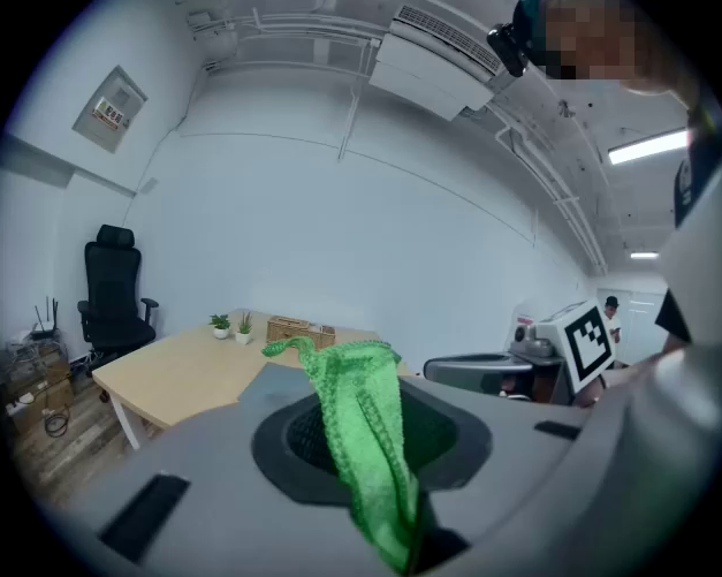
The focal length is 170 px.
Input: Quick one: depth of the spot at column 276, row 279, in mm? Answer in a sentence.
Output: The spot at column 276, row 279 lies at roughly 1200 mm from the camera.
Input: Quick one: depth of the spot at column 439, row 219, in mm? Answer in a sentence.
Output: The spot at column 439, row 219 lies at roughly 1389 mm from the camera.
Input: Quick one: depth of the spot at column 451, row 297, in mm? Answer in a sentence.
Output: The spot at column 451, row 297 lies at roughly 1440 mm from the camera.
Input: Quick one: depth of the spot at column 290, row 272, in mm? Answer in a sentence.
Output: The spot at column 290, row 272 lies at roughly 1215 mm from the camera.
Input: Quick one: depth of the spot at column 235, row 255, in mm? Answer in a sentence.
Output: The spot at column 235, row 255 lies at roughly 1137 mm from the camera.
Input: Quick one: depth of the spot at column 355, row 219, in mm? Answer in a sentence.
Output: The spot at column 355, row 219 lies at roughly 1272 mm from the camera.
